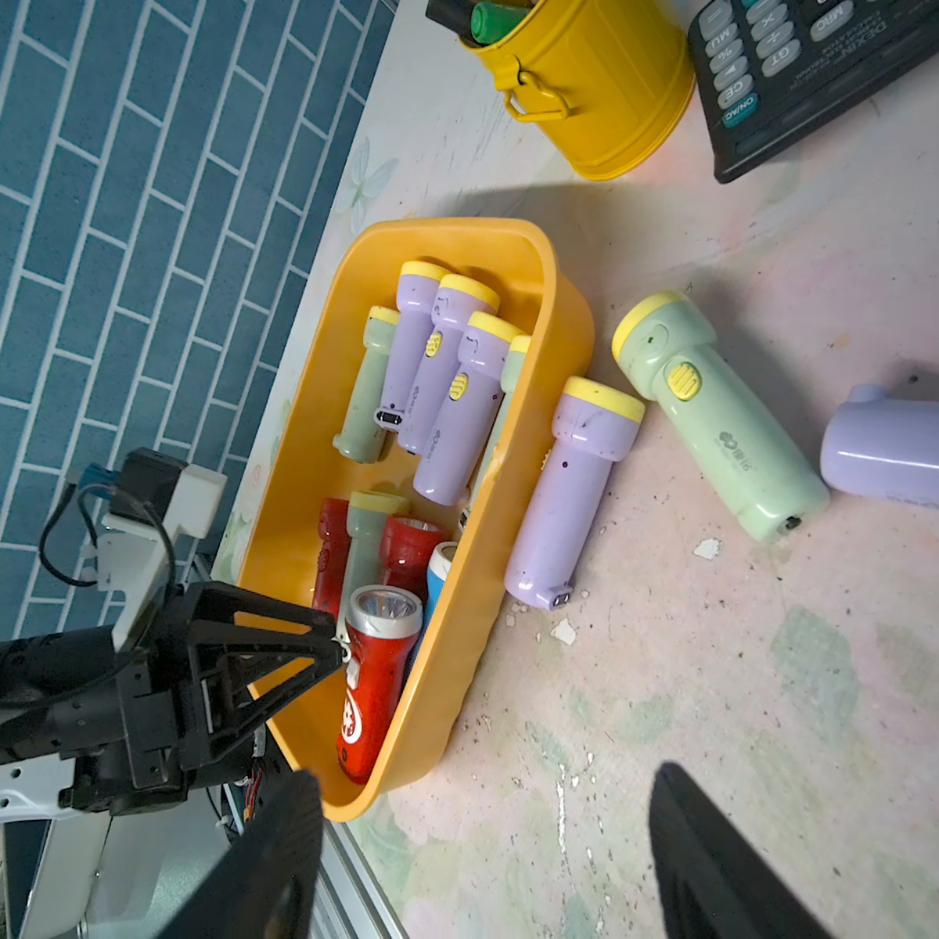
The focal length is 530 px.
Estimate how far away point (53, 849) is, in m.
0.72
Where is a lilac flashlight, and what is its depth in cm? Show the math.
Position in the image: (596, 422)
Edges: (528, 603), (609, 387)
Span in pixels = sqrt((609 - 528)**2 + (603 - 387)**2) = 231 px
Physical span ~ 11.9 cm
Depth = focal length * physical span / span in pixels = 530 * 11.9 / 231 = 27.3 cm
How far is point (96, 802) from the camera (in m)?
0.38
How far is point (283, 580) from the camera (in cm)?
48.5
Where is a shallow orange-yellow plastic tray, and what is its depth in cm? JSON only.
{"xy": [501, 252], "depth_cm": 33.2}
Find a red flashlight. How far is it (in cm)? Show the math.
Position in the image: (408, 542)
Edges: (396, 586), (421, 520)
Span in pixels = sqrt((421 - 396)**2 + (586 - 520)**2) = 71 px
Physical span ~ 4.6 cm
Depth = focal length * physical span / span in pixels = 530 * 4.6 / 71 = 34.3 cm
